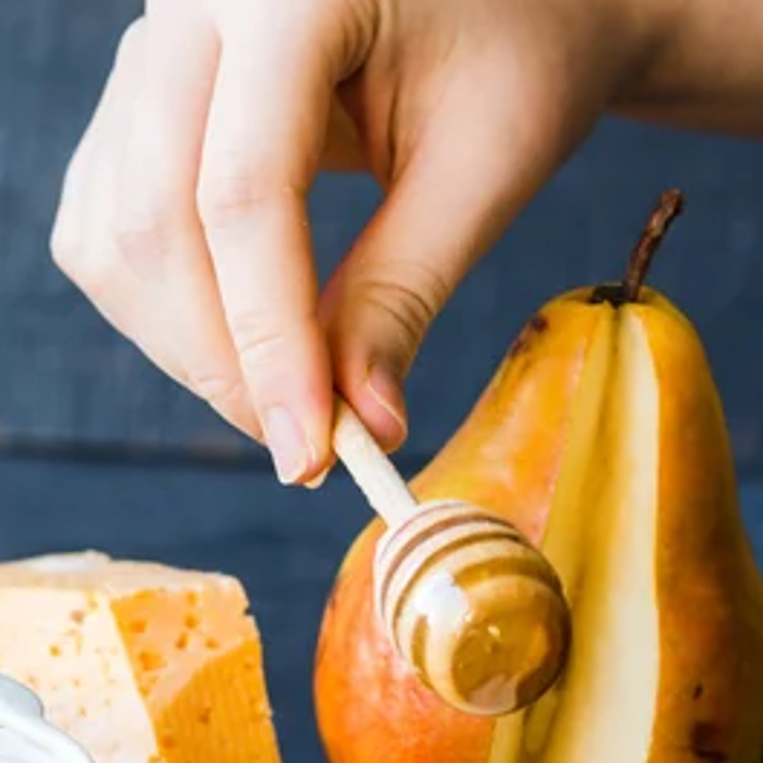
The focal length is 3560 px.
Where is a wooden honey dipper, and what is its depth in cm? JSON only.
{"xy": [458, 591], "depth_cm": 59.2}
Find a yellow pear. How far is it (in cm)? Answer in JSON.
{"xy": [634, 637], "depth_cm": 66.9}
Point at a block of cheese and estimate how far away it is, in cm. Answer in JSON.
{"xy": [134, 726], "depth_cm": 67.0}
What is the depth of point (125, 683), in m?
0.671
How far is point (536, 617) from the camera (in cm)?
59.7
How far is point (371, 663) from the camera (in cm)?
67.3
